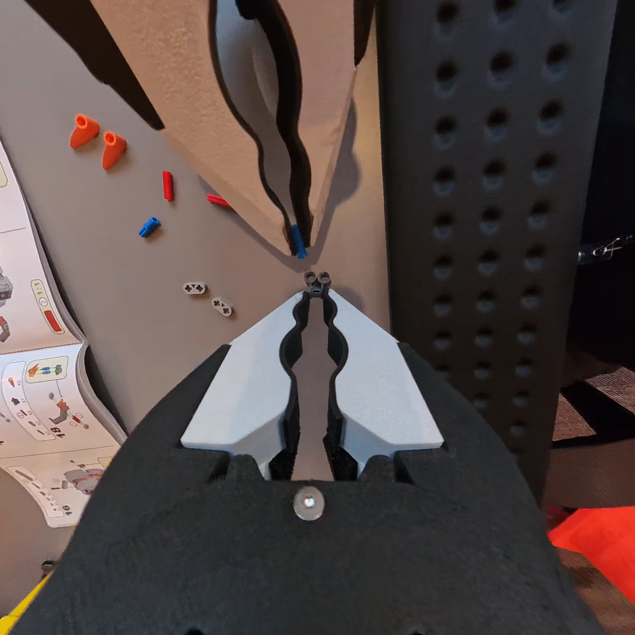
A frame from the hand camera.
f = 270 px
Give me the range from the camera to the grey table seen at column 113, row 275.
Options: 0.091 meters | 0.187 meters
0.187 meters

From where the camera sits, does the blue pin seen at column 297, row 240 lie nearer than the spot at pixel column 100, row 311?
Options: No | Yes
Yes

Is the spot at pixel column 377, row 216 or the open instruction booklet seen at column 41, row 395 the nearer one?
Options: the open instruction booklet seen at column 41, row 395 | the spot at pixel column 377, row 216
the spot at pixel column 377, row 216

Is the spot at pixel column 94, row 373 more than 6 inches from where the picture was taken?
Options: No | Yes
Yes

